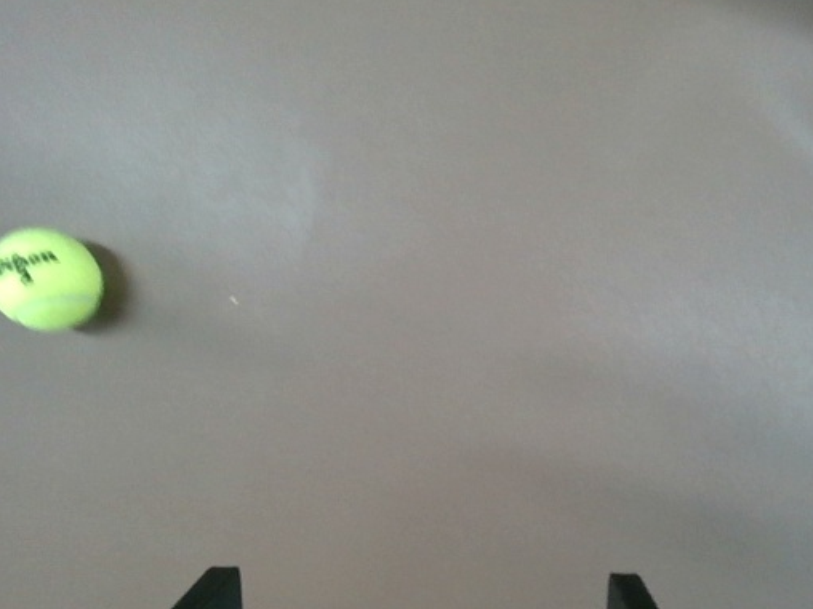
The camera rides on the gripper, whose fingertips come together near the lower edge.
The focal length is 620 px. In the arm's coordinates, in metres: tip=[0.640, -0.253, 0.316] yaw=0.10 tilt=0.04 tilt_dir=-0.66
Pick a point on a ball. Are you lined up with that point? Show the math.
Ball: pixel (40, 277)
Going straight down, the gripper lands at: (440, 407)
Offset right in the image ≈ -0.259 m
Offset up in the image ≈ 0.103 m
Image right, in the arm's axes = (cos(yaw), sin(yaw)) = (cos(0.10), sin(0.10)) = (0.995, 0.100)
Image up, in the arm's axes = (-sin(yaw), cos(yaw)) = (-0.100, 0.995)
Move = offset right × image right + offset up × image up = -0.259 × (0.995, 0.100) + 0.103 × (-0.100, 0.995) = (-0.268, 0.077) m
New position = tip + move = (0.640, -0.253) + (-0.268, 0.077) = (0.372, -0.176) m
Length of the move = √((-0.268)² + 0.077²) = 0.279 m
Lined up (within 0.02 m)? 0.279 ≥ 0.02, so no
